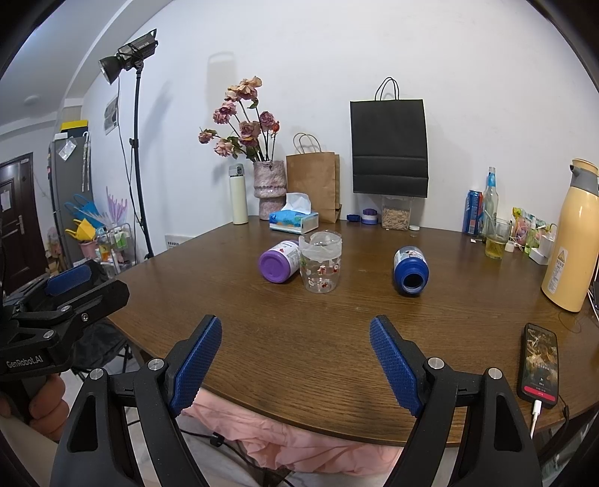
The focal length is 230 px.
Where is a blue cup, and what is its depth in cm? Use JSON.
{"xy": [411, 271], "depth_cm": 33.6}
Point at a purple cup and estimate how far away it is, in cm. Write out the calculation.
Pixel: (278, 260)
Opposite edges: (272, 247), (291, 276)
Apparent span = √((291 - 272)² + (276 - 247)²) = 35 px
Real span ≈ 6.2 cm
Depth = focal length × real span / apparent span = 230 × 6.2 / 35 = 40.7 cm
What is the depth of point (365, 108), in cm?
61.6
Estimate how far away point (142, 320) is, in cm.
31.1
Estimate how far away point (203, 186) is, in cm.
112.9
